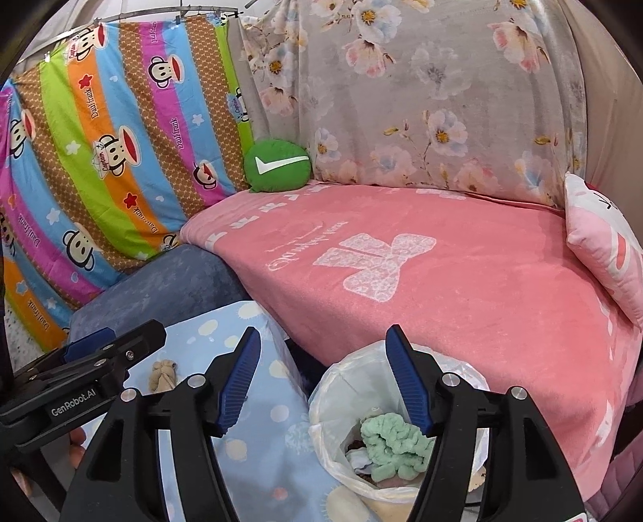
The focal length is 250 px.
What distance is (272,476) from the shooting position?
23.2 centimetres

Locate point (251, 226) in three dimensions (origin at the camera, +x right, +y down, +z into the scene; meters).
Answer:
(-0.253, -0.152, 0.844)

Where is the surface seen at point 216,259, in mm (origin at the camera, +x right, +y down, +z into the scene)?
(-372, -38, 817)

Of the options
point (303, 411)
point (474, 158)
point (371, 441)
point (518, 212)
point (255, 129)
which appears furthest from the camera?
point (255, 129)

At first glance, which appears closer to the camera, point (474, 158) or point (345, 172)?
point (474, 158)

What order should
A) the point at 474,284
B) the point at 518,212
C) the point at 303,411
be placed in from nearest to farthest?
the point at 303,411 < the point at 474,284 < the point at 518,212

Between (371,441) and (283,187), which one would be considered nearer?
(371,441)

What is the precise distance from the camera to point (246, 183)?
48.60 inches

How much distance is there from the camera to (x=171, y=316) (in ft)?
2.25

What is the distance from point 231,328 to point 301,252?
0.838ft

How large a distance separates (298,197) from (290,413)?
2.892 feet

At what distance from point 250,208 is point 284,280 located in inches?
22.69

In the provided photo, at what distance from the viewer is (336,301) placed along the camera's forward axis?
46.3cm

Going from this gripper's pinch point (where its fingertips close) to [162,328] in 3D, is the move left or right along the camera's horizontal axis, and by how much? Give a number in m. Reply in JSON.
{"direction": "left", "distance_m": 0.103}

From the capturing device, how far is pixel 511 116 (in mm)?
495

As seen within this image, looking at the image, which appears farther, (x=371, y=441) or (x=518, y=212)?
(x=518, y=212)

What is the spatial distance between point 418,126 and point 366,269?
61.4 cm

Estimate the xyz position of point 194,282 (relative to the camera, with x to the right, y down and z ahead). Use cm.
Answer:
(-42.9, 4.3, 75.1)

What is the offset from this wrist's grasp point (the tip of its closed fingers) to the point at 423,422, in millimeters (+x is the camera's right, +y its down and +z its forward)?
(32, 14, -63)

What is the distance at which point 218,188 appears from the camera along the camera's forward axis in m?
1.10

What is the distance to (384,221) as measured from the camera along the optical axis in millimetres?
707

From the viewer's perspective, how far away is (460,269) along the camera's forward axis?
0.46 meters

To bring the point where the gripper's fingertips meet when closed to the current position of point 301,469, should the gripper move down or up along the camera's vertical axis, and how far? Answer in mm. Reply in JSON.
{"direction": "down", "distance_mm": 215}

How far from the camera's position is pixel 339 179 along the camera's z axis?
1.16 m

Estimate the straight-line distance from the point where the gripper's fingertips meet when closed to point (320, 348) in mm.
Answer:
456

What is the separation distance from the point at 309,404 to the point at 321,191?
3.011 ft

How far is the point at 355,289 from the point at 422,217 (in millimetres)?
367
